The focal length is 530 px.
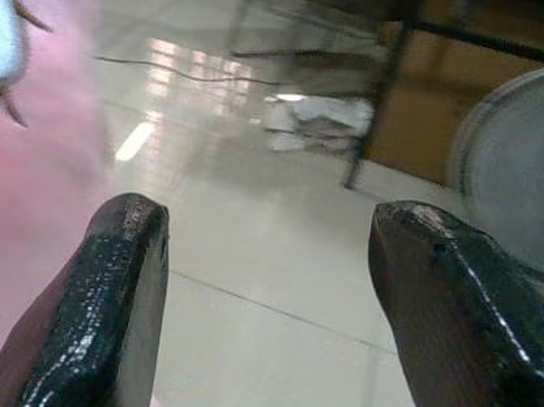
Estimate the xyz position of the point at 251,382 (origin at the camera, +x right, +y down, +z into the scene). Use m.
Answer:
(-0.037, 0.306, 0.922)

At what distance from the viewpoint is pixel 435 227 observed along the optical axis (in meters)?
0.086

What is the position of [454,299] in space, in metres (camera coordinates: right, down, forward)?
(0.024, 0.012, 0.071)

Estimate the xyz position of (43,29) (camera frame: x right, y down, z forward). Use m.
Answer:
(-0.101, -0.077, 0.223)

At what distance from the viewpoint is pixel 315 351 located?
0.991 metres

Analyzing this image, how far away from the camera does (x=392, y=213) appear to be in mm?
105

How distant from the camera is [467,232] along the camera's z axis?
0.277ft

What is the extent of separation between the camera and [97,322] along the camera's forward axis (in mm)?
61

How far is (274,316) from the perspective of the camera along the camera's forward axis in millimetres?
1030

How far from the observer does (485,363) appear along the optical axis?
6.4 cm

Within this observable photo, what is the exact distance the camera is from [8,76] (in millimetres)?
218

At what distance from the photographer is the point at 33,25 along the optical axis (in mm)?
220
